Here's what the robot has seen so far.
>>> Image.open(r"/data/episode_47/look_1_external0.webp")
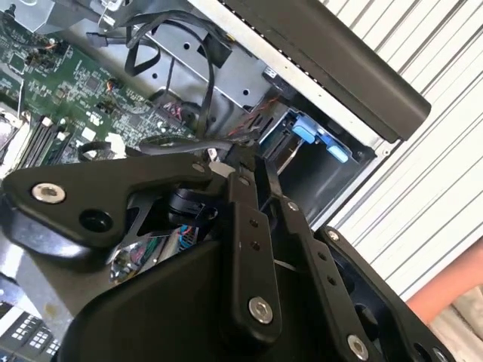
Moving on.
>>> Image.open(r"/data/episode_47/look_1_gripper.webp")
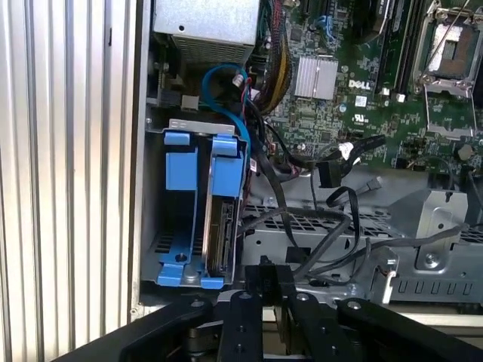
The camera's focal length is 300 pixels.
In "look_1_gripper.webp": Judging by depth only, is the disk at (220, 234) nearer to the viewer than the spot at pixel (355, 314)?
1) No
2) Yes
1)
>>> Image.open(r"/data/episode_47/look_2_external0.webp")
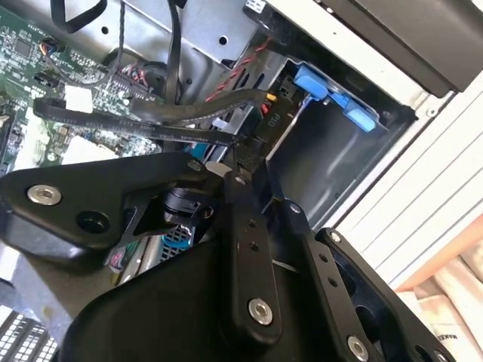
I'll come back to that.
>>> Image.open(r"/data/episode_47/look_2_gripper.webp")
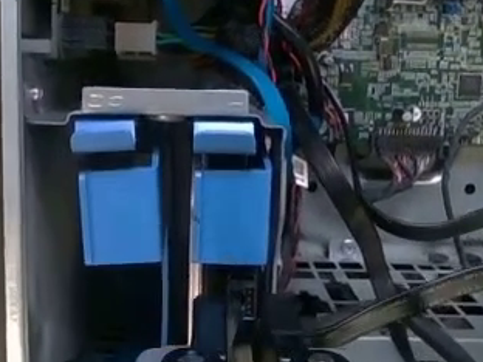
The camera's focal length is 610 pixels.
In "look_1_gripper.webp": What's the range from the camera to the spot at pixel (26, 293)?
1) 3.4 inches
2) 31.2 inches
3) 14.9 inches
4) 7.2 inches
3)
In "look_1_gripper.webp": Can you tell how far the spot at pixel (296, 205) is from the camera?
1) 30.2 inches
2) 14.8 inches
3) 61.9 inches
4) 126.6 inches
2)
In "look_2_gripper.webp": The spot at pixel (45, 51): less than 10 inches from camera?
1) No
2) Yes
2)
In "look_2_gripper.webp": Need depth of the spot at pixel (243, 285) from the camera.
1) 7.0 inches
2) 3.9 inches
1)
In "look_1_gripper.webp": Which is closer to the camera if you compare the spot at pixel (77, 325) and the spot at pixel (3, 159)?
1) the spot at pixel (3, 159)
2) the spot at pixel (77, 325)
1)
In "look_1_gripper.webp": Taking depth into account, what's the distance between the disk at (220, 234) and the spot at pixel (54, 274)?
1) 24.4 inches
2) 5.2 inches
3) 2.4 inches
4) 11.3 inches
4)
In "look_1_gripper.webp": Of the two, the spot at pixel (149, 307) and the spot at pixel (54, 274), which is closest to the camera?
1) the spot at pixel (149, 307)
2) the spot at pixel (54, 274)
1)
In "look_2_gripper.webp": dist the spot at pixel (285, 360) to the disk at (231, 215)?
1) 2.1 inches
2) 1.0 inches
1)
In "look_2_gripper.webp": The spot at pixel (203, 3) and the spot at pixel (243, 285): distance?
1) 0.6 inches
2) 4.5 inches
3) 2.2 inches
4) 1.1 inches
2)
